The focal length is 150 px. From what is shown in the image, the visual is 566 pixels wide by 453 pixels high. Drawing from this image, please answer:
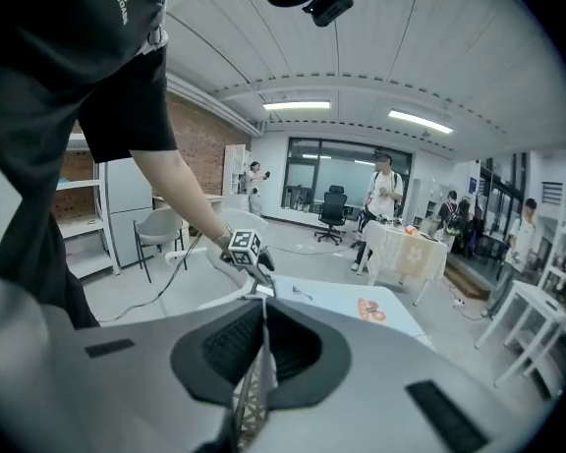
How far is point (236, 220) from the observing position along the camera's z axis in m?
0.854

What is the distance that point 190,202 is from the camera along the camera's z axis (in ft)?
0.988

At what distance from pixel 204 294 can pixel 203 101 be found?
113.79 inches

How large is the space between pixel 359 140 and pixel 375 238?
10.577 ft

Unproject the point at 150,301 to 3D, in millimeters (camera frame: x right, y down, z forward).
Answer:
(-1175, 682, 950)

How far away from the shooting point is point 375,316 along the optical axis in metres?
0.437

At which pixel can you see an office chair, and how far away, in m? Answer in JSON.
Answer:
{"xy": [333, 210], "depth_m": 3.263}

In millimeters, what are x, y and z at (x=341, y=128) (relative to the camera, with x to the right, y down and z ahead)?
(1512, -2460, 3270)

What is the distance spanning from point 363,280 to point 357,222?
2.243 m

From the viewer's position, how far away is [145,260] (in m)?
1.421

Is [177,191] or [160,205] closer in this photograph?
[177,191]

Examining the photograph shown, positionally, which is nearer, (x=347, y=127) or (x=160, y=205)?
(x=160, y=205)

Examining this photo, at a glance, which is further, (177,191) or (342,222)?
(342,222)

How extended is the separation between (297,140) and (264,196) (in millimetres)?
1915

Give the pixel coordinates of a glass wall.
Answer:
(307, 173)

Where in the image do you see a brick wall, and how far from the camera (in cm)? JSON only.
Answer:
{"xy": [201, 134], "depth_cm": 234.9}

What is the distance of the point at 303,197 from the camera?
431.0 cm

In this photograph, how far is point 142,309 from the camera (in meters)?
0.842

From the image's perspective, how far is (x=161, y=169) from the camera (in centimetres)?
23.0

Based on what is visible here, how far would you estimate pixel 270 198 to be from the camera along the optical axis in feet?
14.242
